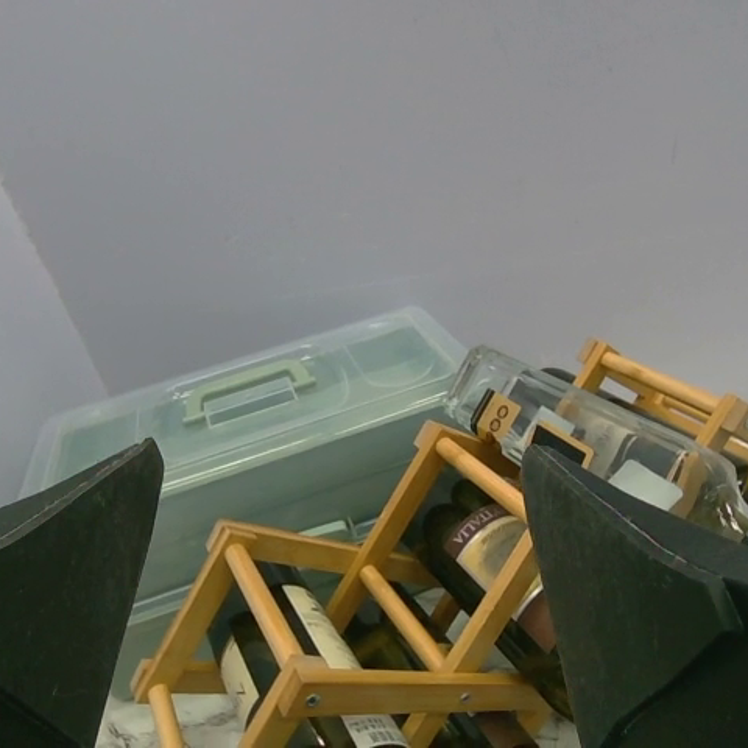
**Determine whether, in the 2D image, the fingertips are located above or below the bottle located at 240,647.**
In the 2D image, the fingertips are above the bottle located at 240,647.

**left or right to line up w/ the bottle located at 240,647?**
Should be left.

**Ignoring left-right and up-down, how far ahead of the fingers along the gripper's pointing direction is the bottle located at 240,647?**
2.8 cm along the approach axis.

